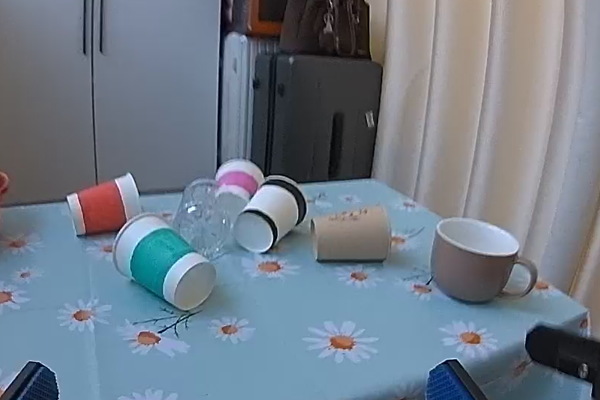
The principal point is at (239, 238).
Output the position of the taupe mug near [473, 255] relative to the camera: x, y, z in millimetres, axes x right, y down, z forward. [238, 18, 442]
